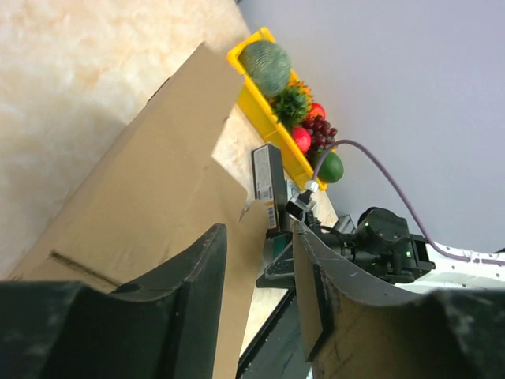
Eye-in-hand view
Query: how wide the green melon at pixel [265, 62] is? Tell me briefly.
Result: Approximately 0.09 m.
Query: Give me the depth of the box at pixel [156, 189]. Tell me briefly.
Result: The box at pixel [156, 189] sits about 0.21 m away.
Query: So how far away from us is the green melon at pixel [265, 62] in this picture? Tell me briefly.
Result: The depth is 0.62 m.
